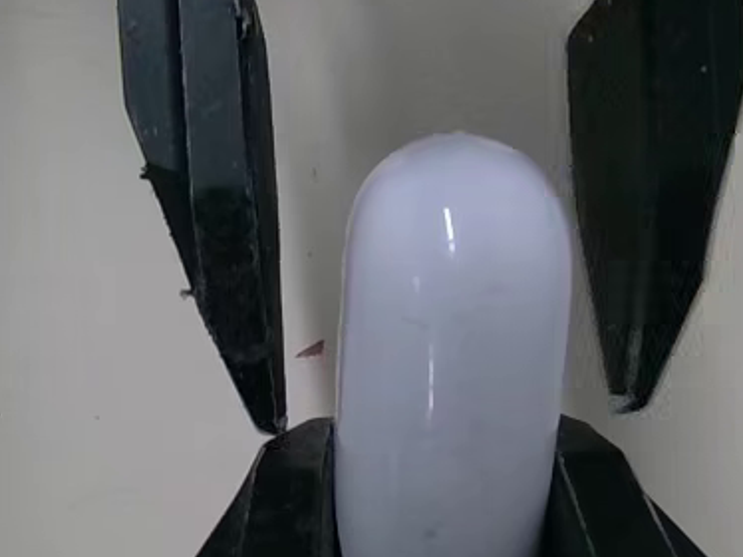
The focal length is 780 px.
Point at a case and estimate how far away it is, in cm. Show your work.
Location: (455, 277)
Opposite edges: (336, 393), (561, 407)
Size in pixels = √((561 − 336)² + (407 − 393)²) = 225 px
Actual size ≈ 2.1 cm
Depth = focal length × actual size / size in pixels = 780 × 2.1 / 225 = 7.3 cm
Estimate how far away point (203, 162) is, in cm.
8.3
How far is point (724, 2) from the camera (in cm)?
8.3
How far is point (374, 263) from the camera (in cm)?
7.1
